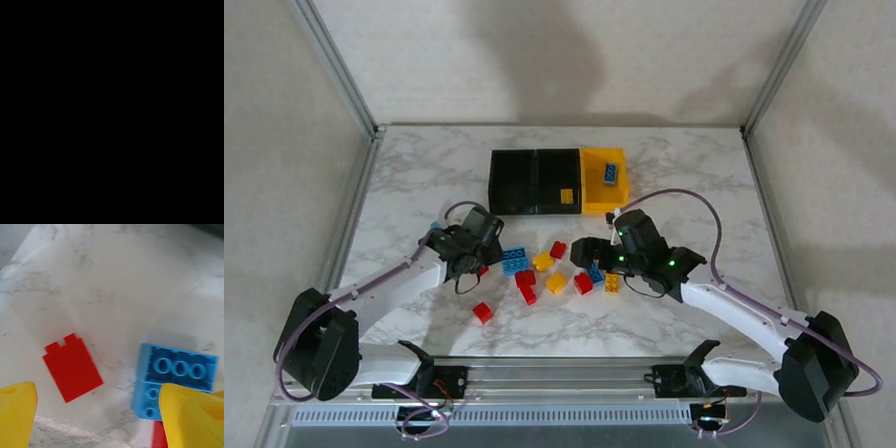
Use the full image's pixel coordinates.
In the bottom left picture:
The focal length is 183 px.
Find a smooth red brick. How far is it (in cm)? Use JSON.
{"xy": [72, 368], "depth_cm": 13.2}
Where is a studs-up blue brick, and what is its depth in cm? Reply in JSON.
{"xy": [176, 378], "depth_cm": 15.5}
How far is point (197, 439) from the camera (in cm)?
6.0
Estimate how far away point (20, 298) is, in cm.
15.6
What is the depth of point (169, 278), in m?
0.173
